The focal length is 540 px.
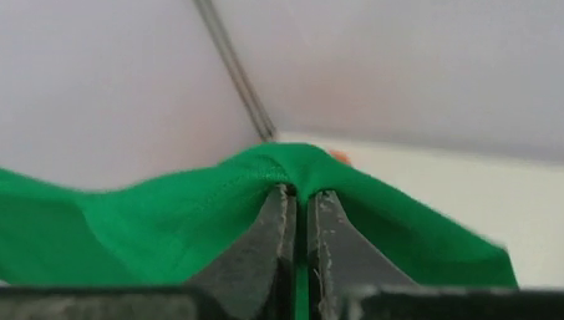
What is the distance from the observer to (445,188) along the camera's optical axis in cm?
98.9

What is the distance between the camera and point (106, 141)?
106.6 cm

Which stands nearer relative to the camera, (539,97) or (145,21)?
(539,97)

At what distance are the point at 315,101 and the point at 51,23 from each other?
1.813 ft

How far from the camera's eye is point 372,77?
1.051 meters

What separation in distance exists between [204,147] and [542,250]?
753mm

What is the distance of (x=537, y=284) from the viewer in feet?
2.538

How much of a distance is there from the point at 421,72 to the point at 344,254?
3.085 ft

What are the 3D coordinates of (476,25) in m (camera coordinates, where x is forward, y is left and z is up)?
(0.850, -0.314, 0.218)

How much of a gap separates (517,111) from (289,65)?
1.574 feet

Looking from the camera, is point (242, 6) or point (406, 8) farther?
point (242, 6)

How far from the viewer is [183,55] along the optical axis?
117.7 centimetres

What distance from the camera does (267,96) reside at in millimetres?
1282

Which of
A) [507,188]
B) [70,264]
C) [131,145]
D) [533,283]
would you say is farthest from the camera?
[131,145]

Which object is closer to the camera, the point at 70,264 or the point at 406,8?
the point at 70,264

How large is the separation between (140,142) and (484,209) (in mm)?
687

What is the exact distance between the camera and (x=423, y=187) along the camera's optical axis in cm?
101.1

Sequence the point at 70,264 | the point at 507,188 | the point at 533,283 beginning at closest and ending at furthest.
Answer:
the point at 70,264
the point at 533,283
the point at 507,188

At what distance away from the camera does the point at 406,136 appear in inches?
43.87

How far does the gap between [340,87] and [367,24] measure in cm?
18.5

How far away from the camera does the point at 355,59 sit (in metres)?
1.045

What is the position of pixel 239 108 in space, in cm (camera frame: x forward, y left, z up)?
(133.7, 10.7, 12.7)

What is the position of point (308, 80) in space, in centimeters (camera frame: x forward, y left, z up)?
(116.4, -5.5, 17.3)
